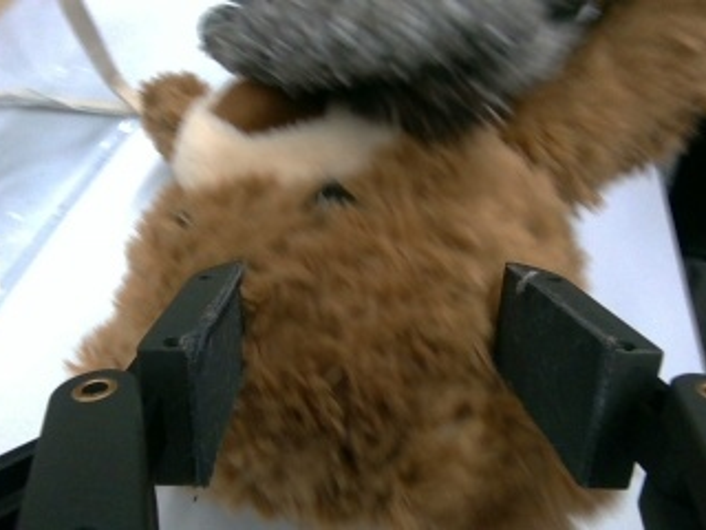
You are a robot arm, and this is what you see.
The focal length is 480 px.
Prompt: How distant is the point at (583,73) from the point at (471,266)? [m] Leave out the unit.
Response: 0.088

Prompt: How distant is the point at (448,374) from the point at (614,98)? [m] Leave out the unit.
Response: 0.104

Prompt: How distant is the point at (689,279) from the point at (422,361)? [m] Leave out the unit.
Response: 0.354

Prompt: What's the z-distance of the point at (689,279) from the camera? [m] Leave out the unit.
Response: 0.353

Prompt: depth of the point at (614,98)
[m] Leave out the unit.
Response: 0.139

